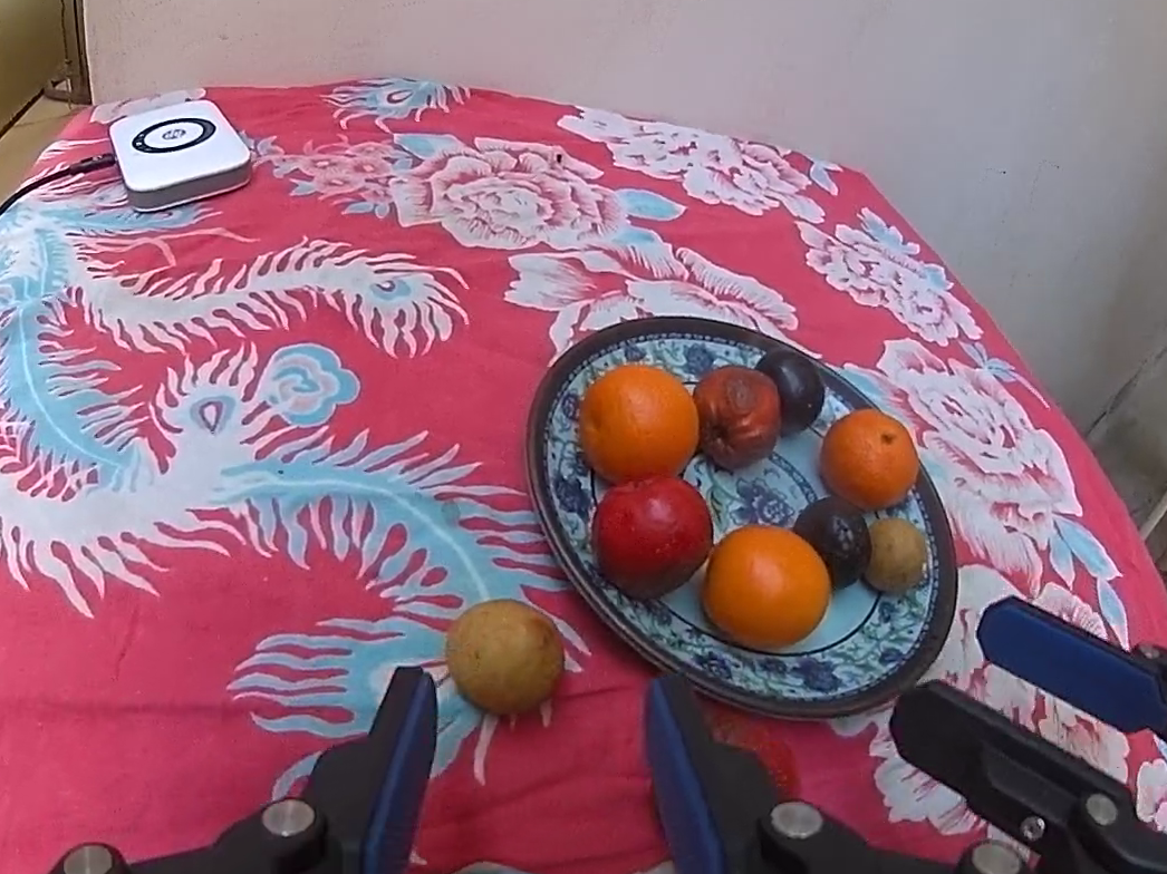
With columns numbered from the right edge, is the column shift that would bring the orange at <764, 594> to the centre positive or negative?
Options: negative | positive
positive

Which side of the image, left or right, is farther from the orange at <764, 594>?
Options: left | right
left

